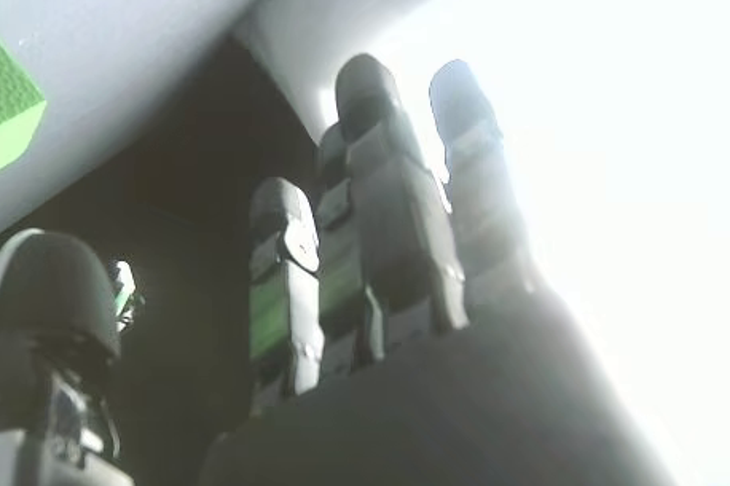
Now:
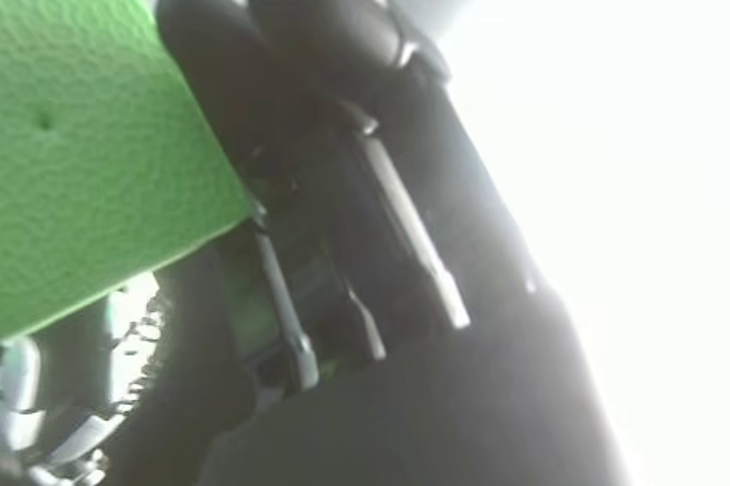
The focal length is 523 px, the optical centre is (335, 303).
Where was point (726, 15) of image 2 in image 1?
[512, 66]
